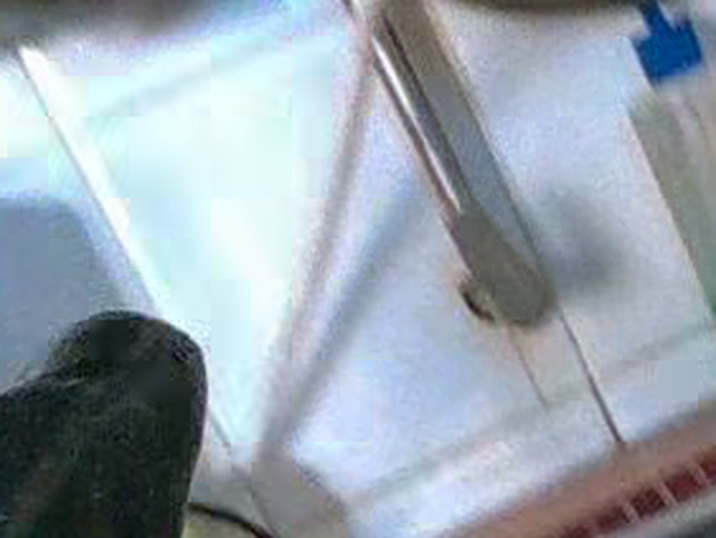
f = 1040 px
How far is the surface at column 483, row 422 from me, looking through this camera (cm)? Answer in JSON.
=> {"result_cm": 54.9}
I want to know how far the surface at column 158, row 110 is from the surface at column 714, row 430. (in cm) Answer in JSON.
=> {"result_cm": 32.7}
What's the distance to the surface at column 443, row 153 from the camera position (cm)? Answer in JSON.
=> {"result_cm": 51.1}
